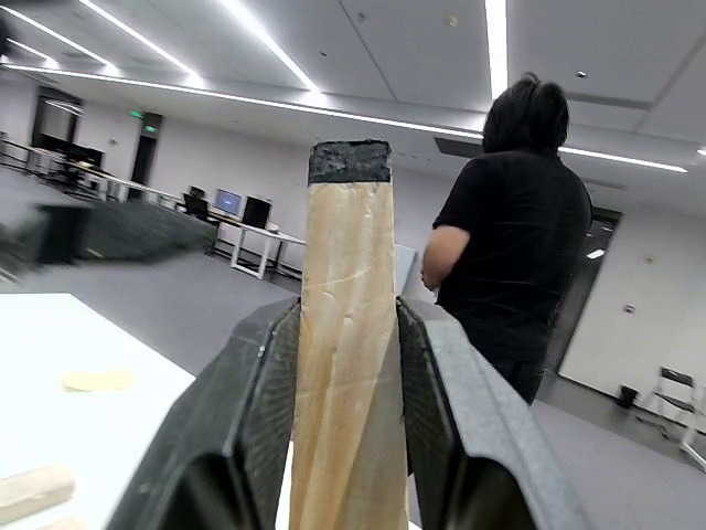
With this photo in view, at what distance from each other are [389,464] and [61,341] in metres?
0.676

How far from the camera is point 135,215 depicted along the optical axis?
0.155 metres

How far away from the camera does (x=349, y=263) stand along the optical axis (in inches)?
3.84

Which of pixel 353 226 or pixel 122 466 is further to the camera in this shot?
pixel 122 466

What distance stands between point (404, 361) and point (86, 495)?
0.389m

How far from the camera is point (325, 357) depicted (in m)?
0.091

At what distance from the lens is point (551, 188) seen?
884 mm

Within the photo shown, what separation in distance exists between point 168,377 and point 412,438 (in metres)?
0.588

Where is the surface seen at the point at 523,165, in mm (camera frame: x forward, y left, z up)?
(882, -455, 314)

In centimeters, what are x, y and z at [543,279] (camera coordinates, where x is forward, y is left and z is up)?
(89.8, -51.6, 1.2)

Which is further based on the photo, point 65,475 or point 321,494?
point 65,475

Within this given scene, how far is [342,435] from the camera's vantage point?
3.41 inches

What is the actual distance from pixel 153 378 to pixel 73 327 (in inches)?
8.26

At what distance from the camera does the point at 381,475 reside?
85mm

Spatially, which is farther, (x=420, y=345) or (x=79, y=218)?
(x=79, y=218)

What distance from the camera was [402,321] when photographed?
9.0cm

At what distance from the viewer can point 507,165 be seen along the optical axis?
88.1 centimetres

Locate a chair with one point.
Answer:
(675,395)
